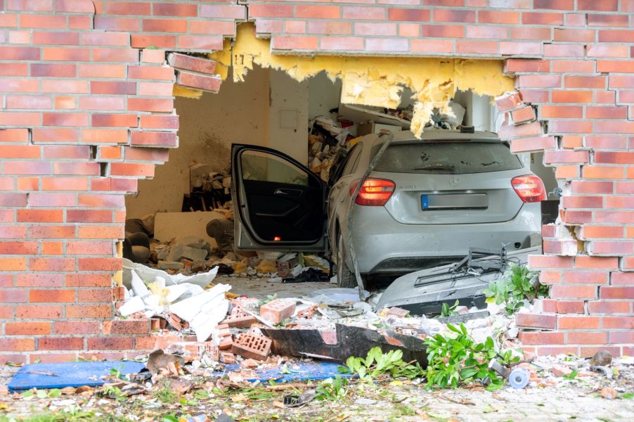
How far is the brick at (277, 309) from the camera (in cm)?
507.4
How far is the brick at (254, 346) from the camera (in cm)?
444.1
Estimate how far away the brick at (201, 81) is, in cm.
445.7
